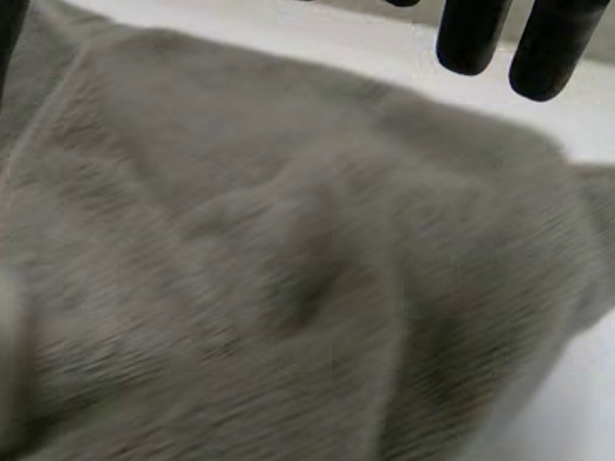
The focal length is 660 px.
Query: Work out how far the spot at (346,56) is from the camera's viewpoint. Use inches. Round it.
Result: 25 in or so.
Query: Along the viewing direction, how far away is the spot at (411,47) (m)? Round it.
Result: That's 0.68 m.
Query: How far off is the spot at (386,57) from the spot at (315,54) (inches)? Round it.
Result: Straight line: 3 in.
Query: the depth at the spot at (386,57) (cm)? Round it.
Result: 64 cm from the camera.
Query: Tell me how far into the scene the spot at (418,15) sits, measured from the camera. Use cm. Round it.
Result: Roughly 76 cm from the viewpoint.
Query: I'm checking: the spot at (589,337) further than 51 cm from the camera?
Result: no
